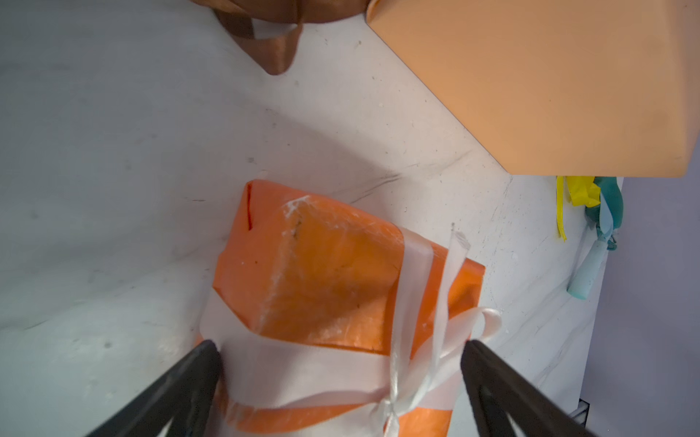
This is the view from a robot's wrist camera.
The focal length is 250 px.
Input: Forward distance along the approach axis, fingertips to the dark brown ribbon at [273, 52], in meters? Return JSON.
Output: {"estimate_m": 0.095}
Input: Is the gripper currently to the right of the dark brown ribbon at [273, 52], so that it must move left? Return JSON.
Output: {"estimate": true}
